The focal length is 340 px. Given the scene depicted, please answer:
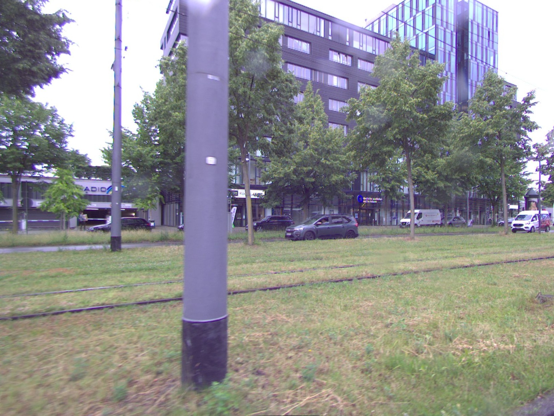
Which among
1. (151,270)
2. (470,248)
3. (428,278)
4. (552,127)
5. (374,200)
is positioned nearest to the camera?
(428,278)

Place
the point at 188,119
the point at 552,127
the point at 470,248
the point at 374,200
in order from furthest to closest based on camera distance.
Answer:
the point at 374,200 > the point at 552,127 > the point at 470,248 > the point at 188,119

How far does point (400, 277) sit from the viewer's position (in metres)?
7.21

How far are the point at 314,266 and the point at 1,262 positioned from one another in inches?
353

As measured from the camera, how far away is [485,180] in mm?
42495

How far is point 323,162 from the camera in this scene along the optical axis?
2657 centimetres

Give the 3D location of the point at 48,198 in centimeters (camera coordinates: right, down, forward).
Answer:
(-2153, -84, 3348)

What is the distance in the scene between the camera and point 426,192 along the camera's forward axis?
1448 inches

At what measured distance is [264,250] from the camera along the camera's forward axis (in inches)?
523

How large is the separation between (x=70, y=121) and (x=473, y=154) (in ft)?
85.5

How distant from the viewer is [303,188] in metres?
29.7

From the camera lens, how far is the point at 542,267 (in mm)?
8596

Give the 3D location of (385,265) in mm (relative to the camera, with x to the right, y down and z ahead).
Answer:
(2848, 1456, 8795)

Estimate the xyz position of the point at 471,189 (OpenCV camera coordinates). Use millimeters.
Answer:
(27859, -2601, 47302)

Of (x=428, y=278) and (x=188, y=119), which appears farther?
(x=428, y=278)

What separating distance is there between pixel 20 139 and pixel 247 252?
56.0 feet

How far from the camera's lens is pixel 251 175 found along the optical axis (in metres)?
45.3

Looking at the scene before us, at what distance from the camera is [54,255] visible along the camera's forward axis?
11730 millimetres

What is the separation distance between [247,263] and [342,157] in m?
18.7

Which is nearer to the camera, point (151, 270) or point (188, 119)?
point (188, 119)

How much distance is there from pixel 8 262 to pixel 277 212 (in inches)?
1351

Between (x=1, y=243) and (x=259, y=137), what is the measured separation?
45.3ft

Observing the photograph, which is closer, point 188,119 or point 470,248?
point 188,119
